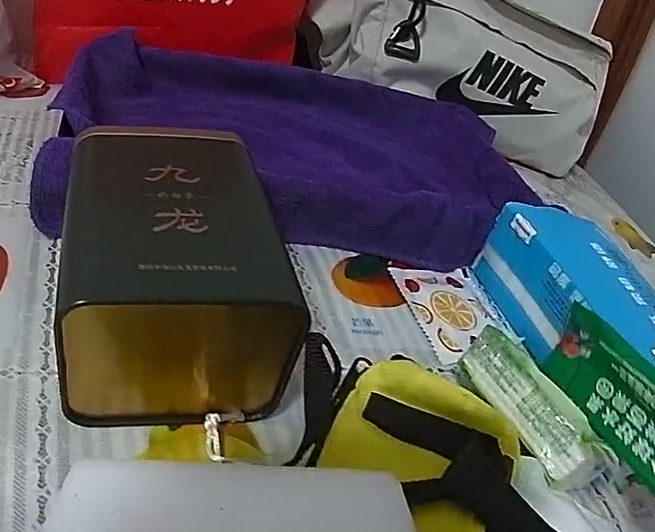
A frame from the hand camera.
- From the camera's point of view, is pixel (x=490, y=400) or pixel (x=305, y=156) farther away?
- Pixel (x=305, y=156)
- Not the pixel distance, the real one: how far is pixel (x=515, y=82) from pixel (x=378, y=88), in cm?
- 14.7 centimetres
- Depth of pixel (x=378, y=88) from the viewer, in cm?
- 48.6 centimetres
